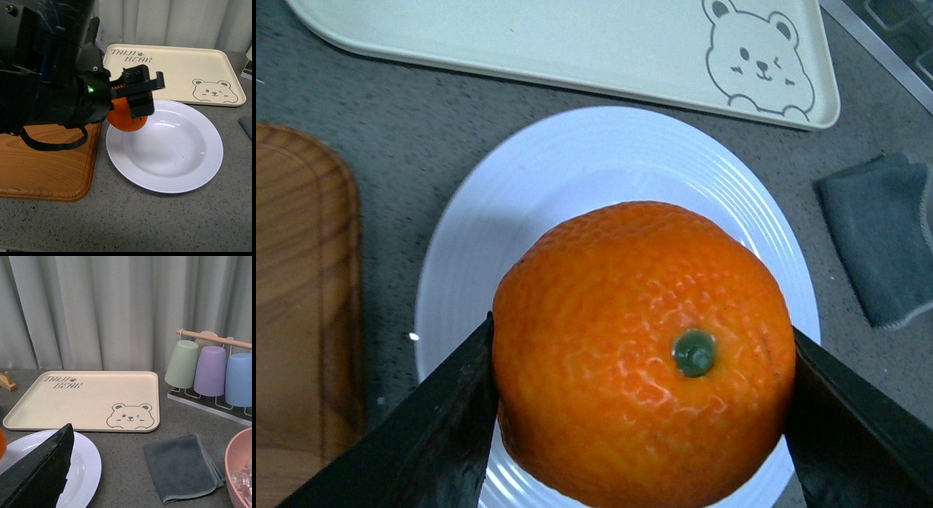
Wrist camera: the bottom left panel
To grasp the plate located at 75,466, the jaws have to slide left.
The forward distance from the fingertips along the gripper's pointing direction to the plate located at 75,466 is 0.206 metres.
